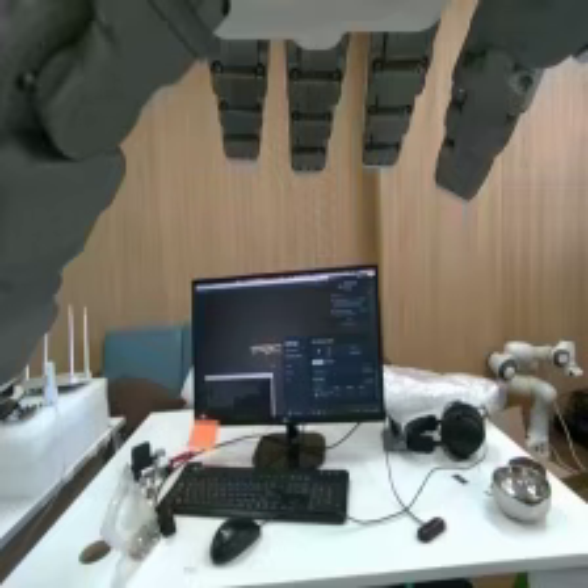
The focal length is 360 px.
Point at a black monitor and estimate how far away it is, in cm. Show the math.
Pixel: (290, 350)
Edges: (196, 372), (380, 365)
Size in the image = sqrt((380 - 196)^2 + (372 - 365)^2) = 184 px
Physical size: about 52.5 cm
Depth = focal length * physical size / size in the image = 360 * 52.5 / 184 = 102.7 cm
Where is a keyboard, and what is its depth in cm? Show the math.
Pixel: (227, 492)
Edges: (169, 491), (347, 497)
Size in the image = sqrt((347 - 169)^2 + (497 - 491)^2) = 178 px
Physical size: about 44.1 cm
Depth = focal length * physical size / size in the image = 360 * 44.1 / 178 = 89.2 cm
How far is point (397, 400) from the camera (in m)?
1.047
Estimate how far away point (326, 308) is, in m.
1.019
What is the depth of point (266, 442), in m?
1.082
